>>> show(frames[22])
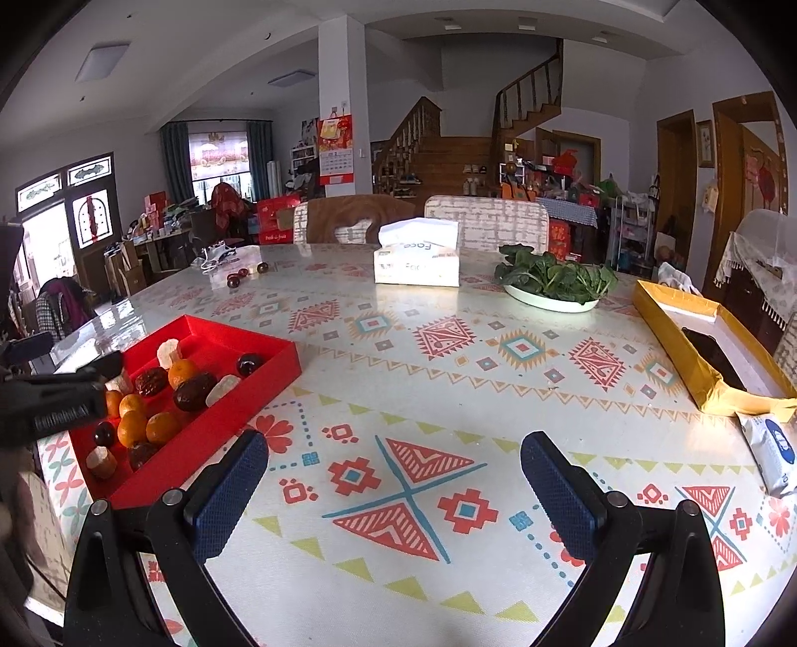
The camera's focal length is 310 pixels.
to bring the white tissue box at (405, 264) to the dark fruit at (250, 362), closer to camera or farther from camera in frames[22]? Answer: closer
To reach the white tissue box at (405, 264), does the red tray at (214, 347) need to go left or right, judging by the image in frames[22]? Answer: right
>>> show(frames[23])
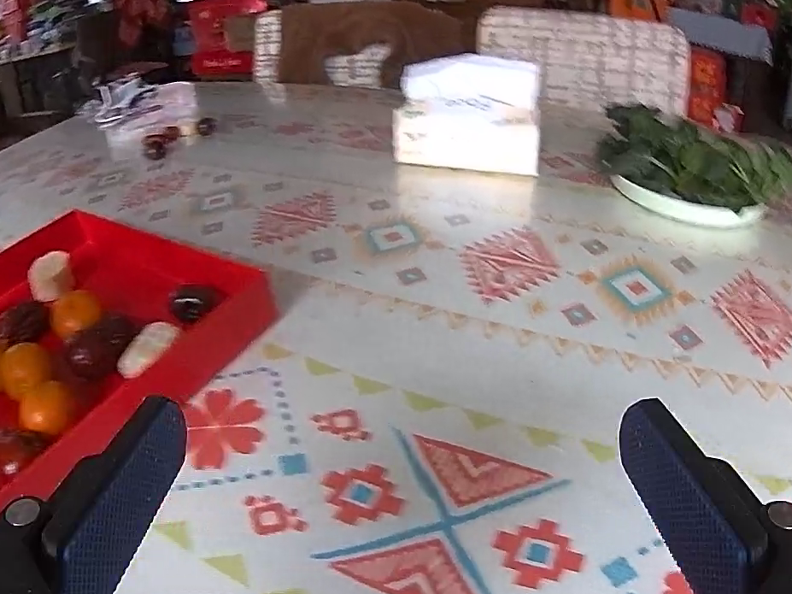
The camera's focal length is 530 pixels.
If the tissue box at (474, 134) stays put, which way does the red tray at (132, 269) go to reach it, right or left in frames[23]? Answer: right
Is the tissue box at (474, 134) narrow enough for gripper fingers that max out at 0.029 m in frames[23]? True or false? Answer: false
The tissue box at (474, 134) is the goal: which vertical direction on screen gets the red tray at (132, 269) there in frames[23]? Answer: up
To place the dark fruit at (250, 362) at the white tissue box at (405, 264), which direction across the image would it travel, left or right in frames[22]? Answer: right
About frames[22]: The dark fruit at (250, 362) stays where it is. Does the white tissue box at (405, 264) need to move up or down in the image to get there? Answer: down
